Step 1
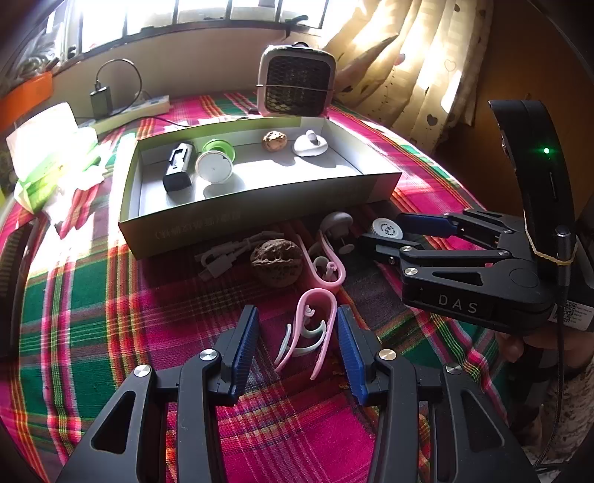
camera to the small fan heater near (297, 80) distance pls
Approximately 10.7 inches
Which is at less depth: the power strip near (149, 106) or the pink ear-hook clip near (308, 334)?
The pink ear-hook clip
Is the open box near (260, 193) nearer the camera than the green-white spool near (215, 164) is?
Yes
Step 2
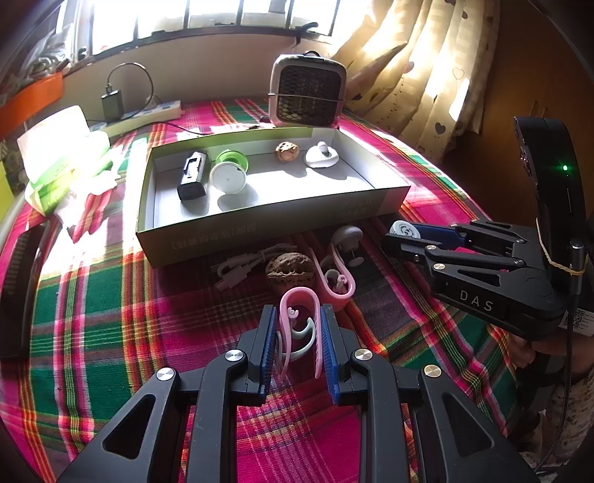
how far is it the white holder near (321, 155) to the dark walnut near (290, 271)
Approximately 6.9 inches
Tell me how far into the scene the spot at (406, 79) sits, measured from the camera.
Approximately 21.6 inches
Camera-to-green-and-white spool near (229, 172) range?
Approximately 7.4 inches
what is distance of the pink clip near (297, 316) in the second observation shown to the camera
Approximately 4.5 inches
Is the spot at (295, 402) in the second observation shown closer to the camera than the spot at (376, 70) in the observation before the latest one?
Yes
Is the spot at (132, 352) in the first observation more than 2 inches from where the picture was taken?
Yes
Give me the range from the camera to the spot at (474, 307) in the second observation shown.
Approximately 3.4 inches
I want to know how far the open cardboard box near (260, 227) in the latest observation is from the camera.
Approximately 6.3 inches
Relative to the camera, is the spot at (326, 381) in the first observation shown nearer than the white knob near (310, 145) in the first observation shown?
Yes
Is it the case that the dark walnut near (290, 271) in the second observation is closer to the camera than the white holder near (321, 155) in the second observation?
Yes
